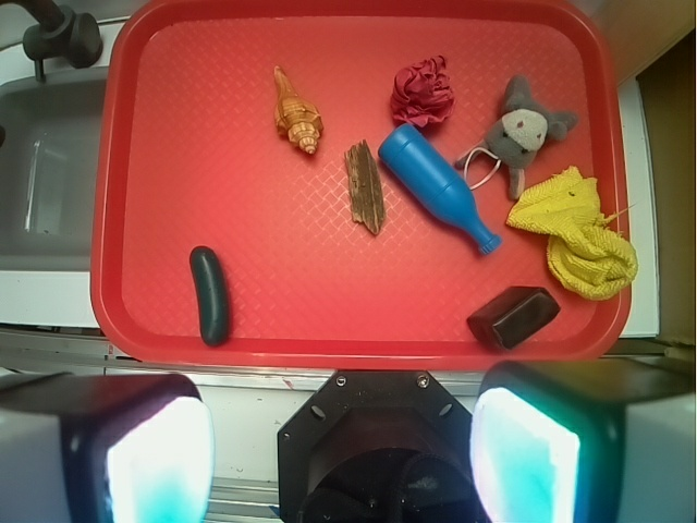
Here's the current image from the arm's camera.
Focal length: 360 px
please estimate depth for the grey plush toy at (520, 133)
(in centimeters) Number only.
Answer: 24.7
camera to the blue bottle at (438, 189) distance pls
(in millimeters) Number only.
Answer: 257
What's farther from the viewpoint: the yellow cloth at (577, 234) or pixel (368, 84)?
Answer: pixel (368, 84)
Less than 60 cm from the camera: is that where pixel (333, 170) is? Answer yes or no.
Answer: yes
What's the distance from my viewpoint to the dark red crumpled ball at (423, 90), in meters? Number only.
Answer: 0.250
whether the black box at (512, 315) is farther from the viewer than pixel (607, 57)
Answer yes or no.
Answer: no
